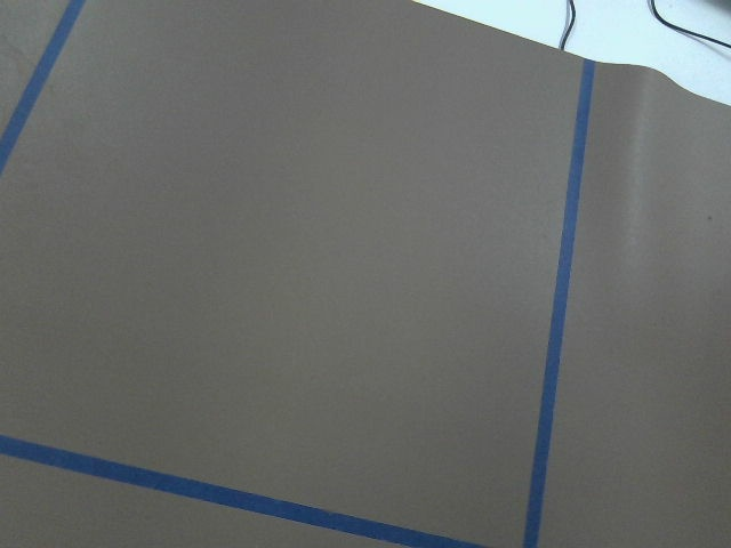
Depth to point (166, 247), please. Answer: 14.3 inches.
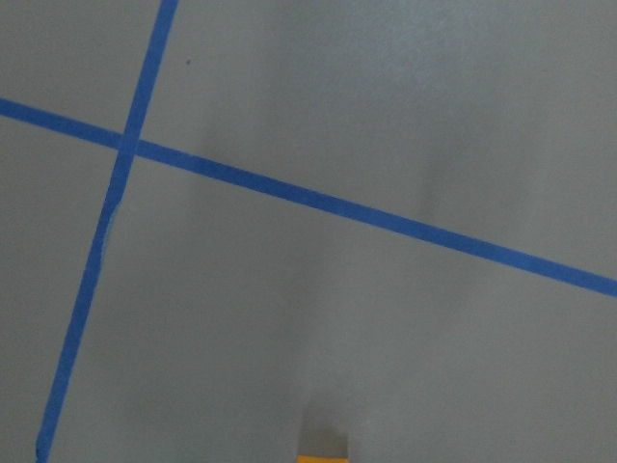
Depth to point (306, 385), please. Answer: 10.7 inches.
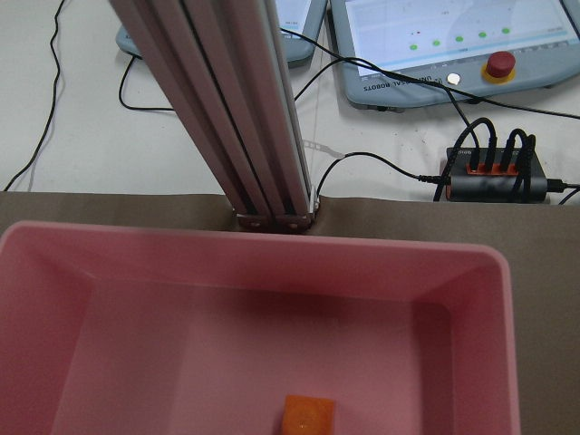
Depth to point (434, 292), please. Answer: 11.9 inches.
